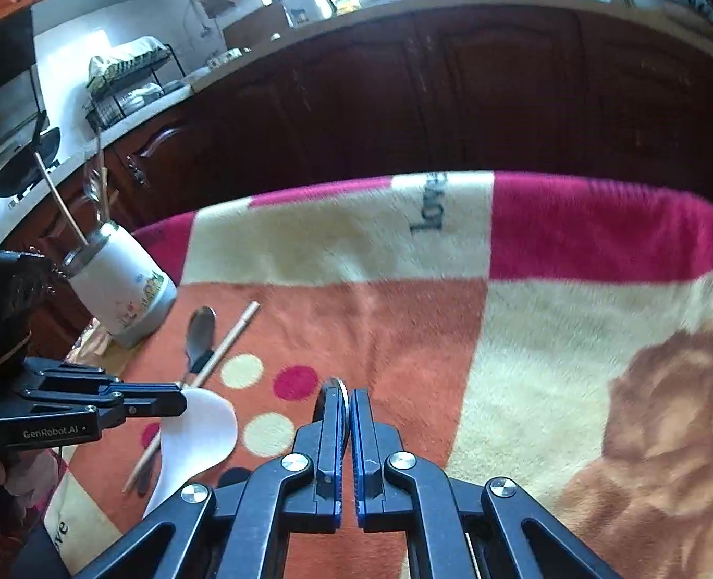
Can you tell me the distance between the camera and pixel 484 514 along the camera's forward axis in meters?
0.058

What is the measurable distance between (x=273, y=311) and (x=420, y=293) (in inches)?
4.93

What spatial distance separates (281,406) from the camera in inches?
7.96

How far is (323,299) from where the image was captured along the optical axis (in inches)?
10.16

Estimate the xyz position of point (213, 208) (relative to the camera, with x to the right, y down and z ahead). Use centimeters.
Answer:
(-17.4, -10.3, 36.1)

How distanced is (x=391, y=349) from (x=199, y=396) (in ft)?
0.442

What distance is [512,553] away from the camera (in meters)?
0.042

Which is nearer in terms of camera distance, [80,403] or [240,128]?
[80,403]

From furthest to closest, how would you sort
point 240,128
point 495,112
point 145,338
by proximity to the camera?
point 240,128
point 495,112
point 145,338

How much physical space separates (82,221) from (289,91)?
0.723m

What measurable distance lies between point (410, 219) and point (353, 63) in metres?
0.745

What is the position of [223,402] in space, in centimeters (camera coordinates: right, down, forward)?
(-9.2, 7.7, 19.9)

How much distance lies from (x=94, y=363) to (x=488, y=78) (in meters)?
0.974

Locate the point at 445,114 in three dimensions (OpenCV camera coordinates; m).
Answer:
(0.244, -0.475, 0.754)

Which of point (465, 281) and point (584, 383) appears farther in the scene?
point (465, 281)

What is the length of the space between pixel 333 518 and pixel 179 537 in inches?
1.41

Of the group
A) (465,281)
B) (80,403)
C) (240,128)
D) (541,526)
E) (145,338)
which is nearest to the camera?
(541,526)

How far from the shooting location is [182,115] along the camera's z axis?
0.906m

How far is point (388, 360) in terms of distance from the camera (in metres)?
0.203

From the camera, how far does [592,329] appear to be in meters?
0.165

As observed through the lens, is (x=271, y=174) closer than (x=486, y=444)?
No

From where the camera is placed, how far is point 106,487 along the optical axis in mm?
176

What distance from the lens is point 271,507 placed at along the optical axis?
5.8cm
